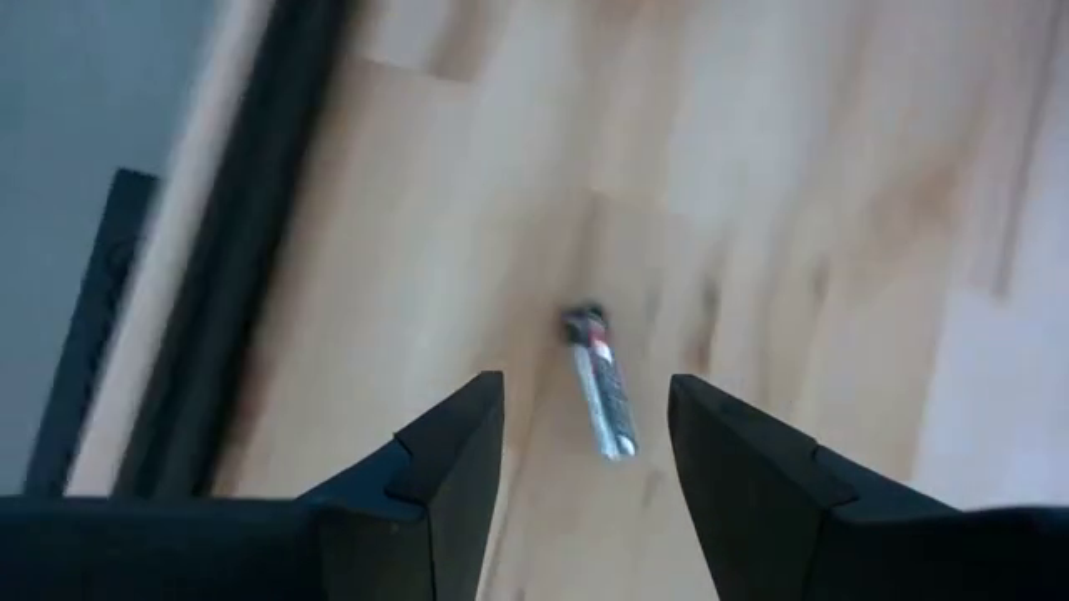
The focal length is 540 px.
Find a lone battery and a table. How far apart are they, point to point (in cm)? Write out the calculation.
Lone battery: at (600, 383), depth: about 18.1 cm
Table: at (802, 199), depth: about 19.3 cm
Gap across the image: about 9.8 cm
Depth gap = 19.3 - 18.1 = 1.2 cm
Straight-line distance = sqrt(gap across the image^2 + depth gap^2) = sqrt(9.8^2 + 1.2^2) = 9.9 cm
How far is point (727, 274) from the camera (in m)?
0.19
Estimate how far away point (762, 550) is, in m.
0.07
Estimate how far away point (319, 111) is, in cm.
18.7
